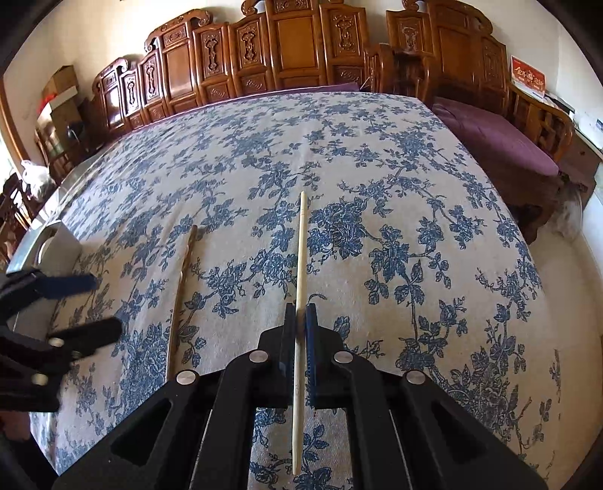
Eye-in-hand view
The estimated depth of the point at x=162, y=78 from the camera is 93.6 cm.
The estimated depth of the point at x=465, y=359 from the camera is 10.8 cm.
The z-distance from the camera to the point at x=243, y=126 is 36.3 cm.
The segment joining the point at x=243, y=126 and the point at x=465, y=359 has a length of 44.1 cm.
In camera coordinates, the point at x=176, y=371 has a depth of 12.6 cm.
